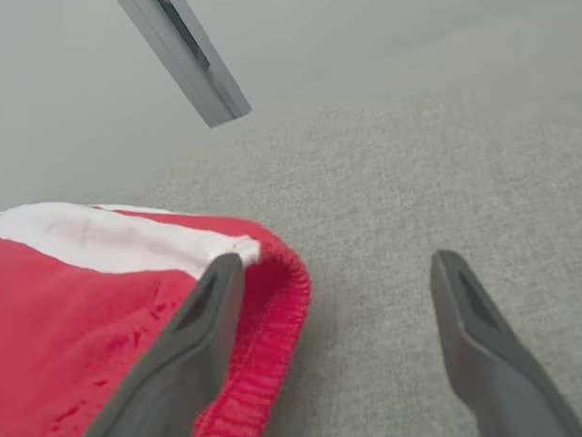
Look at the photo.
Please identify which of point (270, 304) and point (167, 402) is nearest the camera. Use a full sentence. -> In the comparison between point (270, 304) and point (167, 402), the closer to the camera is point (167, 402).
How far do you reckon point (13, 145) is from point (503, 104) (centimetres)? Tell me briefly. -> From point (13, 145) to point (503, 104) it is 74.0 cm.
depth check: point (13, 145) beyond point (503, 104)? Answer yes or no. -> yes
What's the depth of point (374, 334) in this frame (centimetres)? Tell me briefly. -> The picture puts point (374, 334) at a depth of 13.9 cm.
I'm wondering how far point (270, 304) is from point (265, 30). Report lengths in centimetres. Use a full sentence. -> In the real scene, point (265, 30) and point (270, 304) are separated by 49.0 cm, point to point.
